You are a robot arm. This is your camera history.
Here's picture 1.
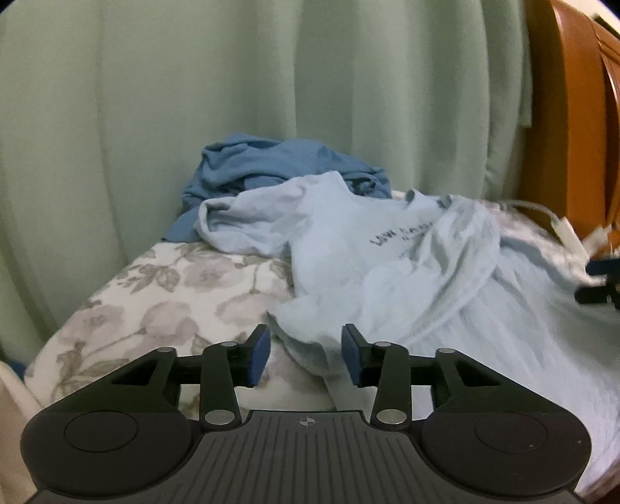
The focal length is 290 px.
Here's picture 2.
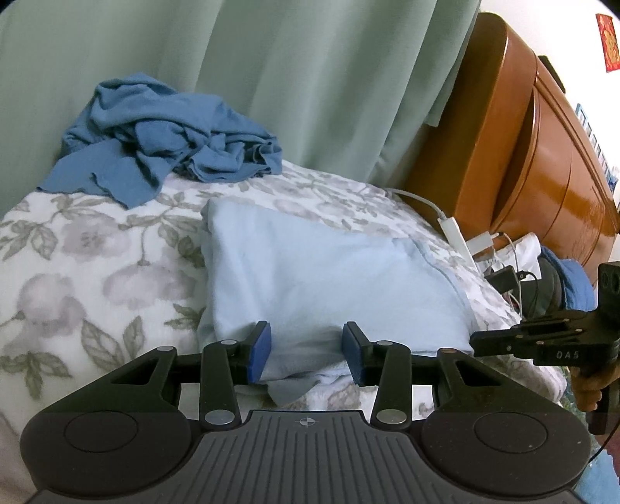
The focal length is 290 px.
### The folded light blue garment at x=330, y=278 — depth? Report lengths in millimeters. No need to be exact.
209 mm.

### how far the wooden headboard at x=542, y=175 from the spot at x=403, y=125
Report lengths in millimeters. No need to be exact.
383 mm.

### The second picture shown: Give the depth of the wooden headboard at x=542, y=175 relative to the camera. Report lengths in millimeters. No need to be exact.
517 mm.

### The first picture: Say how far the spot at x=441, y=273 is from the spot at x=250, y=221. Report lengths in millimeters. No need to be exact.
220 mm.

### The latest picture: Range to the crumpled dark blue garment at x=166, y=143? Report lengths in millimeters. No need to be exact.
315 mm.

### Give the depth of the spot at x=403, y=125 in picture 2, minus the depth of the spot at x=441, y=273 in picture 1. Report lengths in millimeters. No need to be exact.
302 mm.

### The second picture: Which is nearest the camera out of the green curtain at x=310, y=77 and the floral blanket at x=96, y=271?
The floral blanket.

